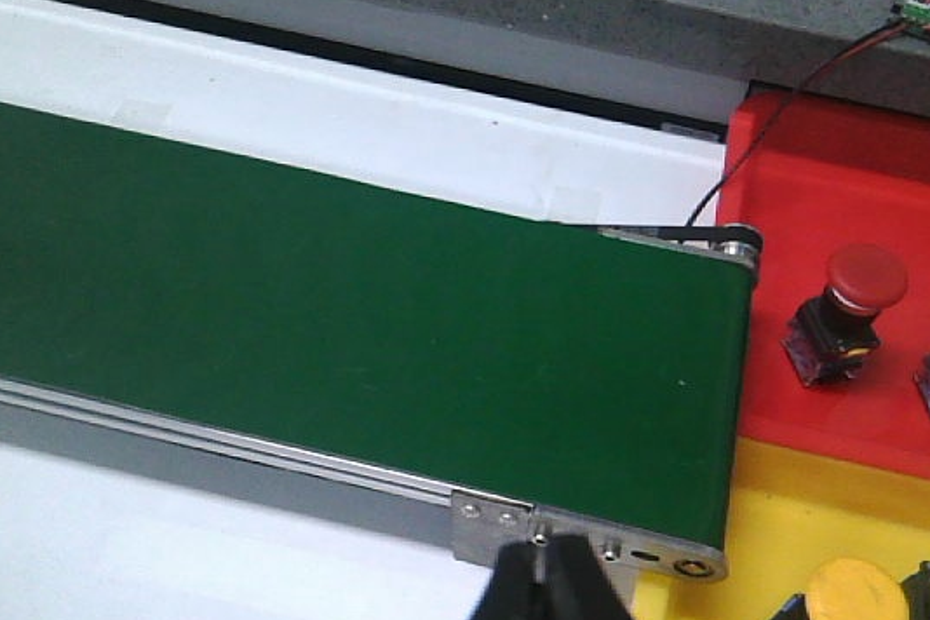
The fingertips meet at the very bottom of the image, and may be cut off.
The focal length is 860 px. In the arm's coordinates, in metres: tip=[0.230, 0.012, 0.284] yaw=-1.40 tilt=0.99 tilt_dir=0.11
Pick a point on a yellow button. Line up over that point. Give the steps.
Yellow button: at (857, 606)
Where the gripper would land: below the image
Offset right in the image ≈ 0.128 m
Offset up in the image ≈ 0.074 m
Image right, in the arm's axes = (cos(yaw), sin(yaw)) = (cos(-1.40), sin(-1.40)) = (0.170, -0.985)
Image up, in the arm's axes = (-sin(yaw), cos(yaw)) = (0.985, 0.170)
Move = offset right × image right + offset up × image up = 0.128 × (0.170, -0.985) + 0.074 × (0.985, 0.170) = (0.095, -0.113) m
New position = tip + move = (0.230, 0.012) + (0.095, -0.113) = (0.325, -0.101) m
Length of the move = √(0.095² + (-0.113)²) = 0.148 m
Already lined up (within 0.02 m)? 0.148 ≥ 0.02, so no
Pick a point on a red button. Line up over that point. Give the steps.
Red button: at (868, 276)
Where the gripper would land: below the image
Offset right in the image ≈ 0.167 m
Offset up in the image ≈ 0.233 m
Image right, in the arm's axes = (cos(yaw), sin(yaw)) = (cos(-1.40), sin(-1.40)) = (0.170, -0.985)
Image up, in the arm's axes = (-sin(yaw), cos(yaw)) = (0.985, 0.170)
Move = offset right × image right + offset up × image up = 0.167 × (0.170, -0.985) + 0.233 × (0.985, 0.170) = (0.258, -0.125) m
New position = tip + move = (0.230, 0.012) + (0.258, -0.125) = (0.488, -0.113) m
Length of the move = √(0.258² + (-0.125)²) = 0.287 m
Already lined up (within 0.02 m)? 0.287 ≥ 0.02, so no
